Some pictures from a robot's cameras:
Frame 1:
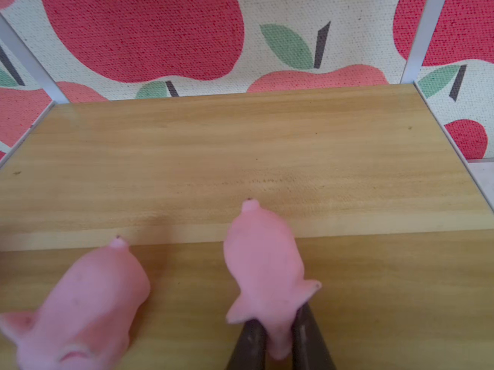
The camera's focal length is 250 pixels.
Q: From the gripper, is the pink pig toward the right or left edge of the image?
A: left
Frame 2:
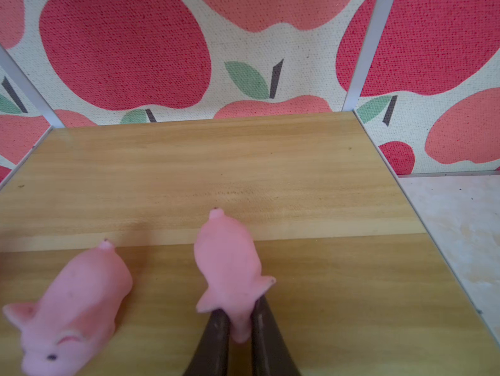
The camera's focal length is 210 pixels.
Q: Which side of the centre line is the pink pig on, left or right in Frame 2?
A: left
